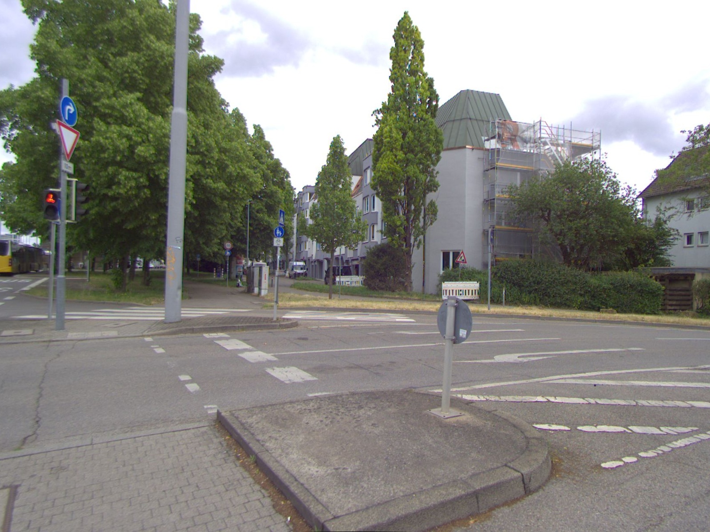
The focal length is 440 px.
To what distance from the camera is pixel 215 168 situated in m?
19.0

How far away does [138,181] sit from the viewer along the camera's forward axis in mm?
14890

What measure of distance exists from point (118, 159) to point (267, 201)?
22.7m

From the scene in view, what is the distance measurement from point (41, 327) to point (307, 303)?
8271 mm

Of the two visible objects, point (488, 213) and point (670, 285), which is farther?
point (488, 213)

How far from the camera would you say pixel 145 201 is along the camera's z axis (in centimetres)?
1603

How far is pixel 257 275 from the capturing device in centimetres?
2190

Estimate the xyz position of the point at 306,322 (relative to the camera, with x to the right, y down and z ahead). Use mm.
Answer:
(-1155, 1315, 10453)

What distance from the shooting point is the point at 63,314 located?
1012cm

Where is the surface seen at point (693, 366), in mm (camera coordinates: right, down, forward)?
(5374, 1531, 6867)

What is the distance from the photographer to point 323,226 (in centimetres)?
2081

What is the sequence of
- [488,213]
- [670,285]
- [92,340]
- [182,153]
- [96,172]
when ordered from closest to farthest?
1. [92,340]
2. [182,153]
3. [96,172]
4. [670,285]
5. [488,213]

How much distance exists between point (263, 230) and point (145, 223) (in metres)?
19.3

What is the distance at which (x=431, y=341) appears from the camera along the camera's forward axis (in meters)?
8.36

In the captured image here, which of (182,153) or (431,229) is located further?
(431,229)

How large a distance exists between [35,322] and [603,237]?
86.5 feet

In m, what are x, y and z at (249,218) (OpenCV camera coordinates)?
(-8.62, -3.76, 35.97)

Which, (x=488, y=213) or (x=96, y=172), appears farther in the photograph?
(x=488, y=213)

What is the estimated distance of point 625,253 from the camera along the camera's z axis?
1202 inches

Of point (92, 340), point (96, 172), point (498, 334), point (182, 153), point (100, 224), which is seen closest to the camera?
point (92, 340)

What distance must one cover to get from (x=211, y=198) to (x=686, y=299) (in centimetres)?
2714

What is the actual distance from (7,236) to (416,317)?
40630mm

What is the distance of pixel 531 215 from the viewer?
29.4 m
